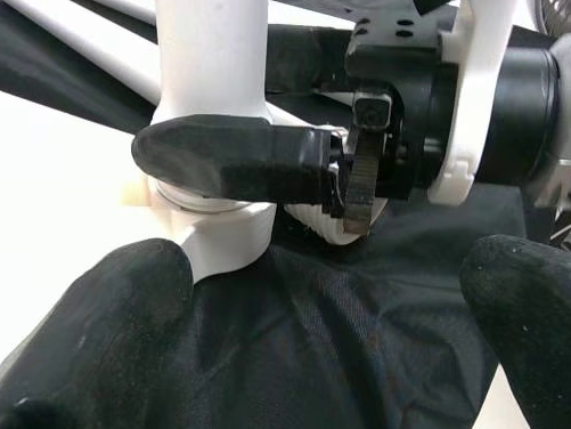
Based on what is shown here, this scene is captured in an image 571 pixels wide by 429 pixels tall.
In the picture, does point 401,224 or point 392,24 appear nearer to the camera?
point 392,24

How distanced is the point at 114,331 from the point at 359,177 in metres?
0.092

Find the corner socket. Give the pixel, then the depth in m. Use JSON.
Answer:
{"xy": [212, 228], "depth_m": 0.179}

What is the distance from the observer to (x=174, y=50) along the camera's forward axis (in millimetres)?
145

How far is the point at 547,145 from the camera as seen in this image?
140 mm

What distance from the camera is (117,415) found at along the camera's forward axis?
63 millimetres

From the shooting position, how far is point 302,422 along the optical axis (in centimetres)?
16.5

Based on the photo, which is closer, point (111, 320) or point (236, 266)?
point (111, 320)

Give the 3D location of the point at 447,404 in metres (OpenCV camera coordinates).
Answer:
(0.064, 0.075, 0.180)

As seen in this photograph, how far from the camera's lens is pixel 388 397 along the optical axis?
178 millimetres

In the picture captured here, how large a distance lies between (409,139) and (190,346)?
0.371 feet

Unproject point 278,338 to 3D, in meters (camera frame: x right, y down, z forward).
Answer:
(-0.003, 0.051, 0.190)

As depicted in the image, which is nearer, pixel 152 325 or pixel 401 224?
pixel 152 325

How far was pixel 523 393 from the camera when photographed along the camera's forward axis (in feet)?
0.251

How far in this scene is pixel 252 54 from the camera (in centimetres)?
14.7

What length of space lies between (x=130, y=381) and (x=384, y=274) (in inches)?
6.55

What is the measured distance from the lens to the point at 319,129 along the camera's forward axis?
14.1 centimetres

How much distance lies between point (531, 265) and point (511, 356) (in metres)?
0.017
